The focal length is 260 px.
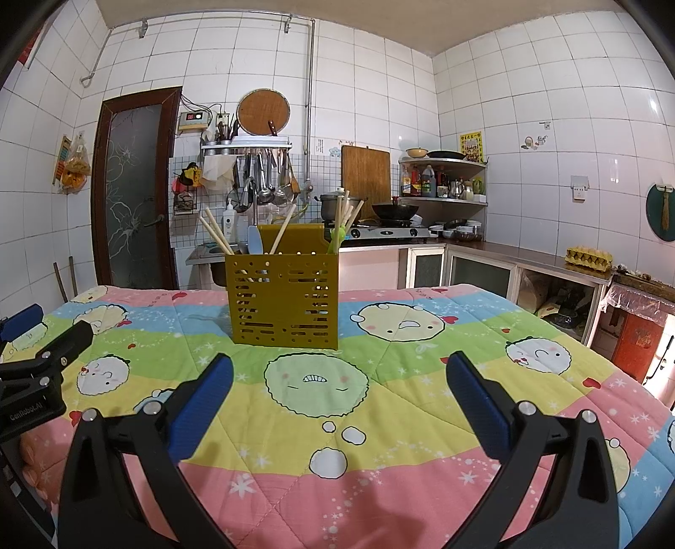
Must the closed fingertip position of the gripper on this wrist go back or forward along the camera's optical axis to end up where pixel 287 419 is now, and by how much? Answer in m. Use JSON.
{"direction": "forward", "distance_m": 0.080}

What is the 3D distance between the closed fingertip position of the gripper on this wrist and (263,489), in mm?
126

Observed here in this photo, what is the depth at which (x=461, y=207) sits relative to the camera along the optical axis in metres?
2.038

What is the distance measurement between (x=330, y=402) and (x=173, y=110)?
1.909m

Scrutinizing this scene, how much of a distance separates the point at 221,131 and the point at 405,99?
161.1cm

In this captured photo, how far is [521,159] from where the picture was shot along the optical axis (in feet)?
4.741

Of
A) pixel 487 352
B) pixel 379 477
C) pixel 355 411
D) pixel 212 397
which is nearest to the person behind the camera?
pixel 212 397

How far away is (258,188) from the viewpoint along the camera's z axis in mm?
1502

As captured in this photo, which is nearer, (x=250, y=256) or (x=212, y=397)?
(x=212, y=397)

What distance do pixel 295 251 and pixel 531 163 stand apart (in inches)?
76.63

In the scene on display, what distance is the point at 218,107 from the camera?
4.363ft

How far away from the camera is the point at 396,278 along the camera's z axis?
158.4 cm

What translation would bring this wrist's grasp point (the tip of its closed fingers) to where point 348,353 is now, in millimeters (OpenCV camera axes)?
(12, 62, 199)

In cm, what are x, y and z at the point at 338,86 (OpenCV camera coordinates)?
(0.4, -148.7, 163.5)

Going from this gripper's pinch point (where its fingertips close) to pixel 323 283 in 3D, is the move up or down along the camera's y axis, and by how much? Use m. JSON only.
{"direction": "up", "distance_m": 0.029}

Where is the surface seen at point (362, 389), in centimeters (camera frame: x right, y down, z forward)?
(2.5, 11.8, 25.6)

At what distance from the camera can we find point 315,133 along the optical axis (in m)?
1.661

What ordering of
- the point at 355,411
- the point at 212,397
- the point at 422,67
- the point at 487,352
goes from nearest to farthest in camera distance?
the point at 212,397, the point at 355,411, the point at 487,352, the point at 422,67

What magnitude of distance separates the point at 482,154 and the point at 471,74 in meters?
0.828

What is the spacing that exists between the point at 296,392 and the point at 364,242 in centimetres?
126.1

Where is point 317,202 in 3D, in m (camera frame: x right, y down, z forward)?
(-0.148, -0.514, 1.745)

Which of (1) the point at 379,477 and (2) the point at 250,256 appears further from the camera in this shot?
(2) the point at 250,256

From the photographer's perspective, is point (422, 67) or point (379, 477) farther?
point (422, 67)

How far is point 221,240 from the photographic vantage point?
318 mm

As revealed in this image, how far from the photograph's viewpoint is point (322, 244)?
393 millimetres

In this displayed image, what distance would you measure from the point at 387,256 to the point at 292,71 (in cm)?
154.0

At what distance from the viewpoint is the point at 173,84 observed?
1132 millimetres
